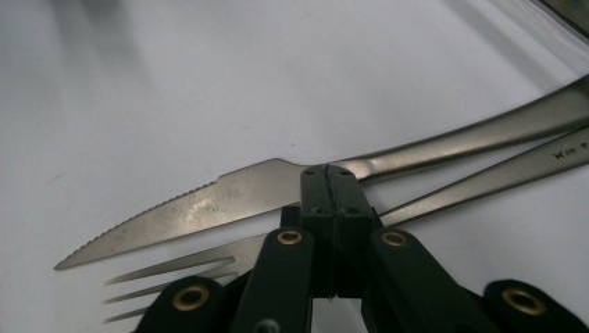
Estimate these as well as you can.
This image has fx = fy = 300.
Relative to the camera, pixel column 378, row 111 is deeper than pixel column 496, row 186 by 0.021 metres.
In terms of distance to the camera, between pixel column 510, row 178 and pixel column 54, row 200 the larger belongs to pixel column 54, row 200.
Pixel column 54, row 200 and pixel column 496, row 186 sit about 0.178 metres from each other.
